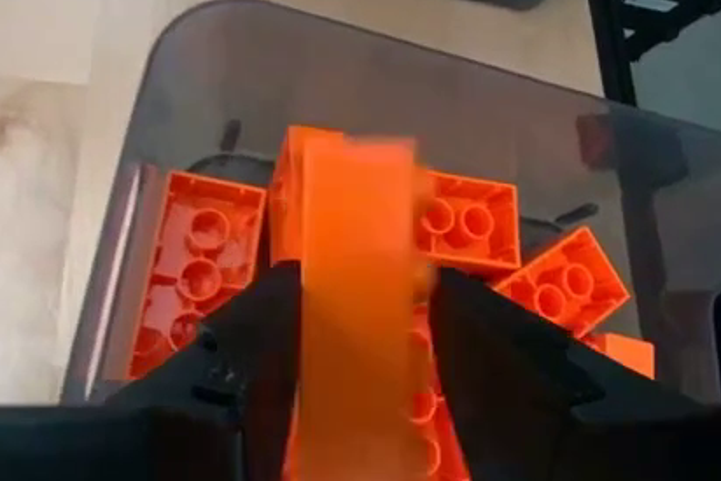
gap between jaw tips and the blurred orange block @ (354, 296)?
It measures 1.6 centimeters.
